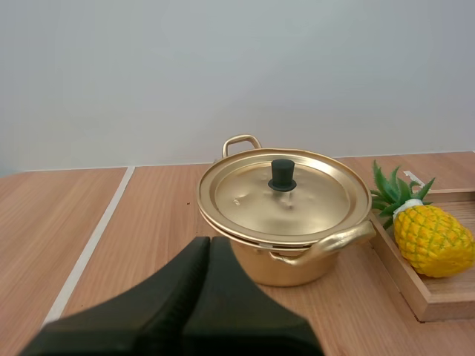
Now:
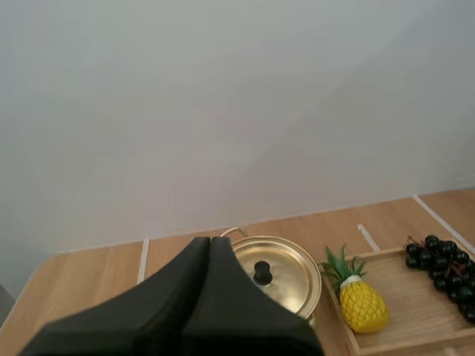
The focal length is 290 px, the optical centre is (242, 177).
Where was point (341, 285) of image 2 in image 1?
[395, 212]
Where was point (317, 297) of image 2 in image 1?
[365, 211]
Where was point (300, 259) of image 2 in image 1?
[337, 174]
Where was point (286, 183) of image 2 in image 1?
[315, 106]
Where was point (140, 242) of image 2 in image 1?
[124, 168]
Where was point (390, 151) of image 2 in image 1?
[455, 76]
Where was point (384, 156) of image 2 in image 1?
[445, 82]
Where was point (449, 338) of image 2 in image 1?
out of view
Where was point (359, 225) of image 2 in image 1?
[406, 172]
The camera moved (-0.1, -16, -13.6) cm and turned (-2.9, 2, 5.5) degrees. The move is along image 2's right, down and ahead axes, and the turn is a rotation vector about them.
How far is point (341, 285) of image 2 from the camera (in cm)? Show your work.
Match in image 1: (395, 212)
Lens distortion: small
With the camera's turn undone = (395, 212) rotated by (2.9, -2, -5.5) degrees = (384, 183)
Shift in y = 183 - 285 = -102 px
Pixels from centre = 183 - 177 = 6 px
Depth = (focal length × move down - pixels from centre × move ahead) / shift = (290 × (-16) - 6 × (-13.6)) / (-102) = (-4640 - (-81.6)) / (-102) = -4558.4 / (-102) = 44.7 cm
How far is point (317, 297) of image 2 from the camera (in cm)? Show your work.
Match in image 1: (365, 211)
Lens distortion: small
With the camera's turn undone = (365, 211) rotated by (2.9, -2, -5.5) degrees = (355, 185)
Shift in y = 185 - 297 = -112 px
Pixels from centre = 185 - 177 = 8 px
Depth = (focal length × move down - pixels from centre × move ahead) / shift = (290 × (-16) - 8 × (-13.6)) / (-112) = (-4640 - (-108.8)) / (-112) = -4531.2 / (-112) = 40.5 cm
